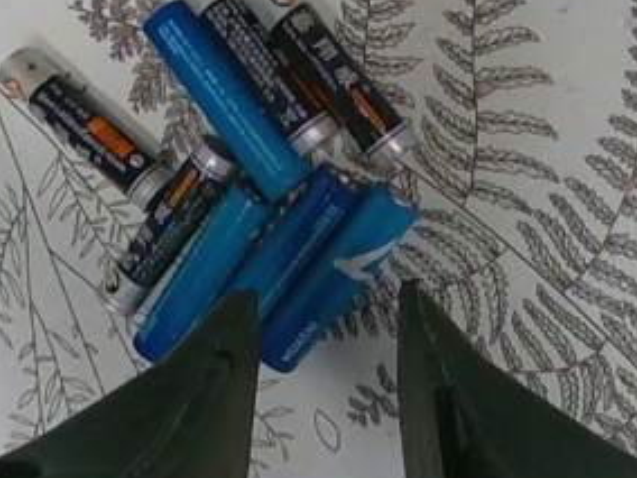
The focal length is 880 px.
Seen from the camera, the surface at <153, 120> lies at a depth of 181 millimeters.
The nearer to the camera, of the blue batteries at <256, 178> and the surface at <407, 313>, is the surface at <407, 313>.
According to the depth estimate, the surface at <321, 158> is 171 millimeters from the camera.
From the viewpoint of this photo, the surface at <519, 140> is 160 millimeters away.
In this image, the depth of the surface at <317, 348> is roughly 182 millimeters.
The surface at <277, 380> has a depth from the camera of 186 millimeters.
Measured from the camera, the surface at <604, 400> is 166 millimeters away.
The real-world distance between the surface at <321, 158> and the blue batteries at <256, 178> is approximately 14 millimeters.
